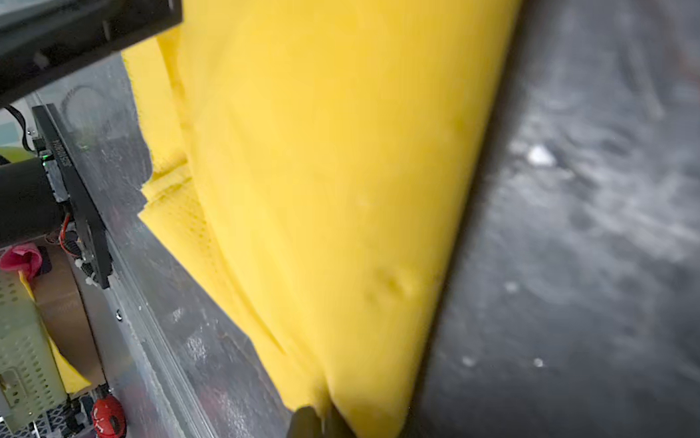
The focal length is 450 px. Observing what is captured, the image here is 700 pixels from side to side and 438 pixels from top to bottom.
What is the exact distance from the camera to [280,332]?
0.096 m

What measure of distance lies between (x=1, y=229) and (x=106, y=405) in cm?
39.6

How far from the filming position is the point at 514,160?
1.95 inches

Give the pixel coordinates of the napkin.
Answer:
(353, 78)

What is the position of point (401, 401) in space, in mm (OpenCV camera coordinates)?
(8, 28, 78)

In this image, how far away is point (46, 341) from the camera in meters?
0.649

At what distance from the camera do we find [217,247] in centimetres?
10.8

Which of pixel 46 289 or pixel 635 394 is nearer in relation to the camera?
pixel 635 394

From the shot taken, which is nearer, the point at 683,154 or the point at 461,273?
the point at 683,154

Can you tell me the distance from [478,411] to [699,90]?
4.8 cm

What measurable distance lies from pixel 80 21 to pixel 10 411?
801 mm

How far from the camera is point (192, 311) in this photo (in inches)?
7.04

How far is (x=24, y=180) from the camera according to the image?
338 mm

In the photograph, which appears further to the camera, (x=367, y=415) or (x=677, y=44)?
(x=367, y=415)

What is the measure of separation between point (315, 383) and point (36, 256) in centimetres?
74.7

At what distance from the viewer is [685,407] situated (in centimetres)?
4.5

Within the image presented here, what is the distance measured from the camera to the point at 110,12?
87 mm

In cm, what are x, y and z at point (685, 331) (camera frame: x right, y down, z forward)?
(3.0, 0.9, 4.3)
